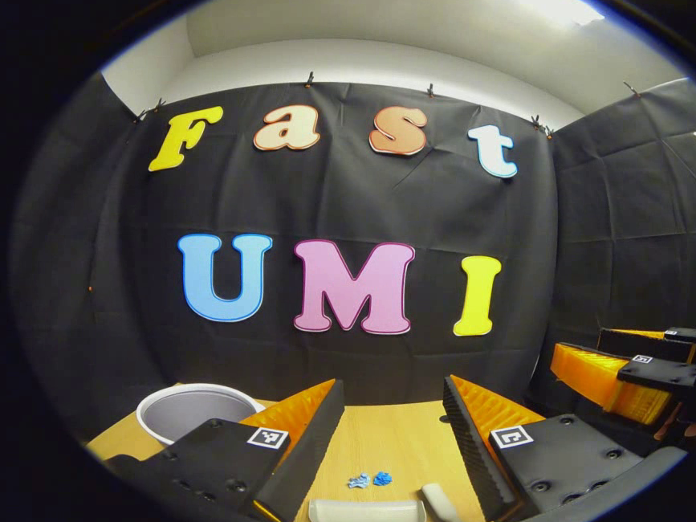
Who is nearer to the camera, the point at (313, 430) or the point at (331, 239)?
The point at (313, 430).

For the log: distance between the point at (278, 92) and the point at (512, 352)? Roughly is fine. Write numbers in words.
One hundred eighteen centimetres.

Give me the depth of the point at (278, 92). Roughly is fine. Write numbers in words.
Sixty-two centimetres.

Is the distance from the camera to the point at (604, 220) greater than the distance to the point at (486, 418)? Reply YES or NO.
YES.

